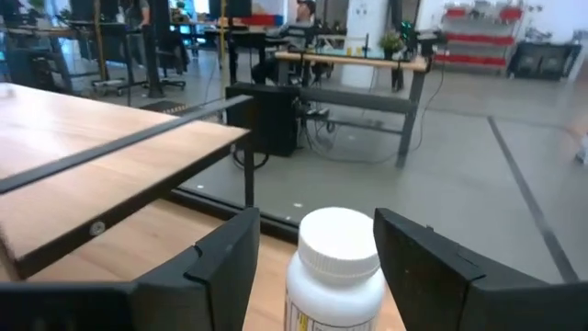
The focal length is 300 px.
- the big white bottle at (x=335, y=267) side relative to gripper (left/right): right
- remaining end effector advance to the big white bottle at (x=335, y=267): 4 cm
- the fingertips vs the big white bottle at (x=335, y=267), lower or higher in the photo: higher
